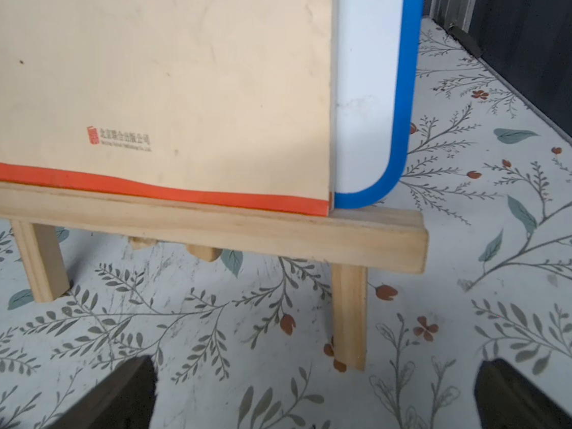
The image puts the wooden easel seen at 163,215 at a depth of 14.2 cm.
Looking through the camera, the point at 448,388 is about 17.0 cm away.
Along the camera's viewing axis, the point at 156,79 is 12.3 cm out.
From the viewpoint of this photo, the blue-edged whiteboard seen at 368,41 is 10.6 cm away.
The distance of the wooden easel seen at 163,215 from the point at 181,335 is about 9.1 cm.
The estimated distance from the blue-edged whiteboard seen at 368,41 to the point at 397,248 is 6.7 cm.
Taking depth into account, the point at 61,3 and the point at 359,15 are 10.2 cm apart.
